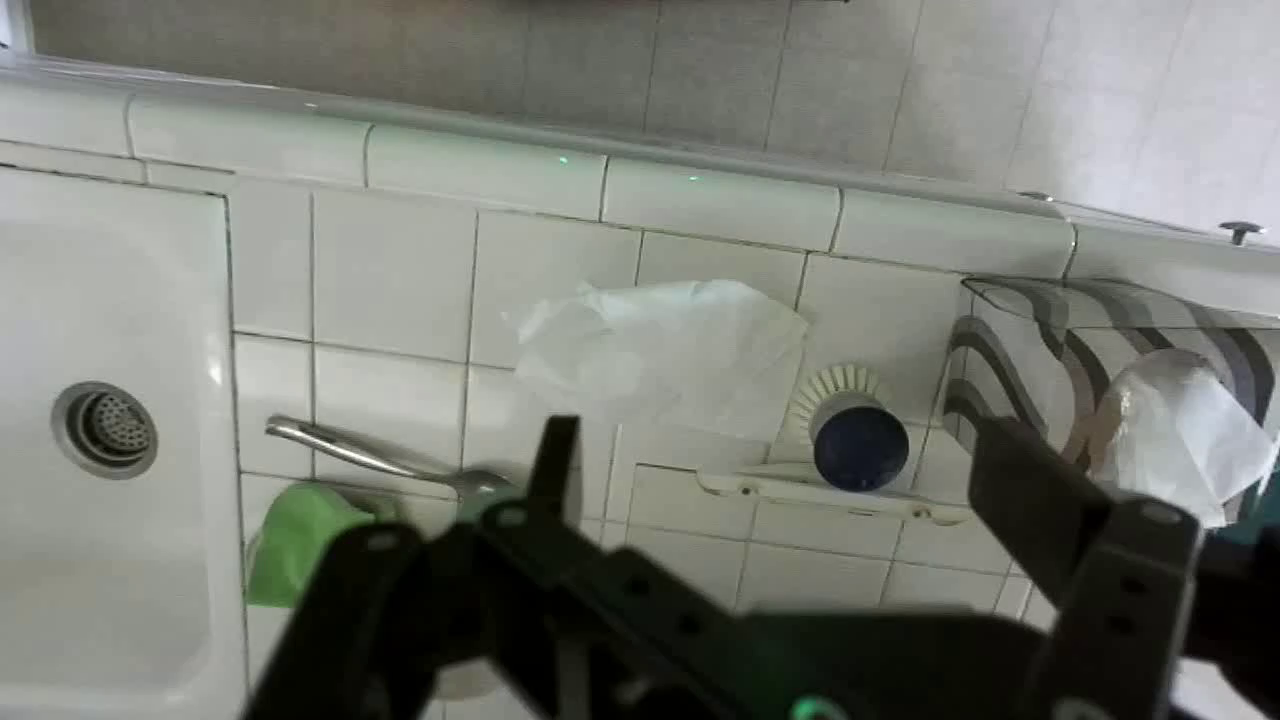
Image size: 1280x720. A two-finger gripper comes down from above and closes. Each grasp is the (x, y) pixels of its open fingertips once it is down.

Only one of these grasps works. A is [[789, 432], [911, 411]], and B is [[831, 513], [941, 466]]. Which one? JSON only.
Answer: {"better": "A", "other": "misses"}

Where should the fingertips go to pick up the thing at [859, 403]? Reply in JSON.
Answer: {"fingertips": [[799, 463], [905, 404]]}

